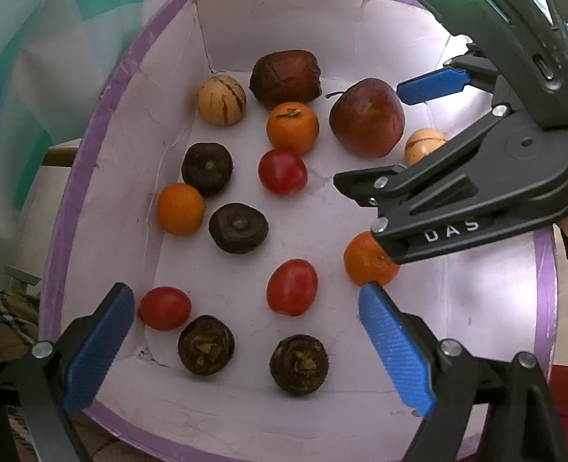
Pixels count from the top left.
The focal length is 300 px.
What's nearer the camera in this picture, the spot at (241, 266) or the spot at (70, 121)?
spot at (70, 121)

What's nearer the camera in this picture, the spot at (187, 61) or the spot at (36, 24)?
spot at (36, 24)

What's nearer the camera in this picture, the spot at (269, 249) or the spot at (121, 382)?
spot at (121, 382)

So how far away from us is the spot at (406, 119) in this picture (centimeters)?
27.8

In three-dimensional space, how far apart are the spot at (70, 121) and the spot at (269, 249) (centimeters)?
17.1

